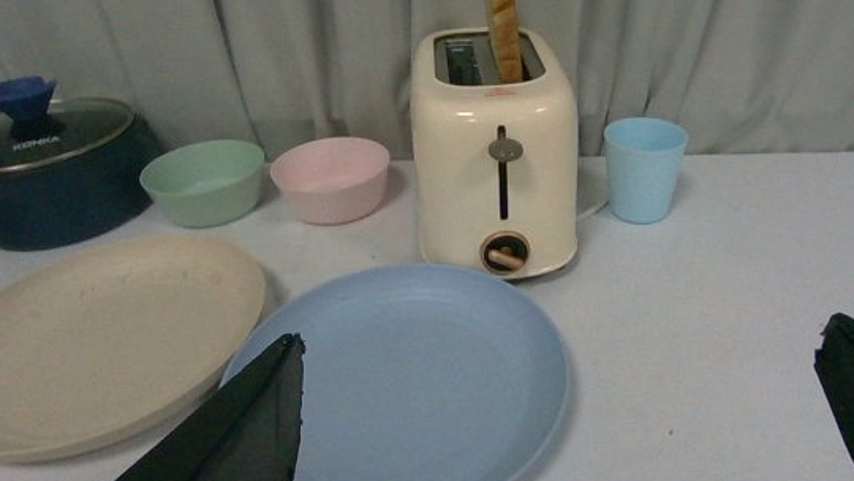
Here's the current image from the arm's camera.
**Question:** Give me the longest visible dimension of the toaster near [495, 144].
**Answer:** About 186 mm.

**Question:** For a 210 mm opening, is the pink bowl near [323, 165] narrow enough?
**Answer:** Yes.

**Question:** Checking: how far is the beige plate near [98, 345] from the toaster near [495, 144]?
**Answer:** About 335 mm.

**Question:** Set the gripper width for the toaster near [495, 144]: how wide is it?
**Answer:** About 126 mm.

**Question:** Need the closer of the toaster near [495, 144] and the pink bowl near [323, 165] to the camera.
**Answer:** The toaster.

